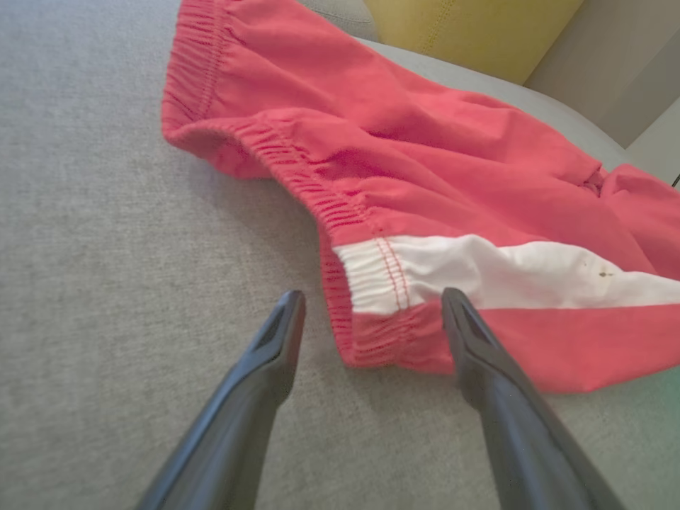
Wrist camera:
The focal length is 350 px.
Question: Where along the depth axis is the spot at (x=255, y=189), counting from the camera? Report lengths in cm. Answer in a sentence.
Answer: The camera sees the spot at (x=255, y=189) at a depth of 15.3 cm.

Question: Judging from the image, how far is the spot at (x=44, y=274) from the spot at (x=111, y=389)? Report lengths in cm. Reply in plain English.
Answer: Straight-line distance, the spot at (x=44, y=274) to the spot at (x=111, y=389): 4.1 cm.

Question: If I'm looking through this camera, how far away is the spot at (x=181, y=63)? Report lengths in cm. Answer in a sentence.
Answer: The camera sees the spot at (x=181, y=63) at a depth of 14.1 cm.

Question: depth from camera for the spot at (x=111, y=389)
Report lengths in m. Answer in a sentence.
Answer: Seen from the camera, the spot at (x=111, y=389) lies at a depth of 0.095 m.

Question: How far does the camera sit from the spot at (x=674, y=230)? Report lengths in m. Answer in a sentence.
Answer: The camera is separated from the spot at (x=674, y=230) by 0.172 m.

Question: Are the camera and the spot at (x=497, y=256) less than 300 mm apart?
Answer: Yes

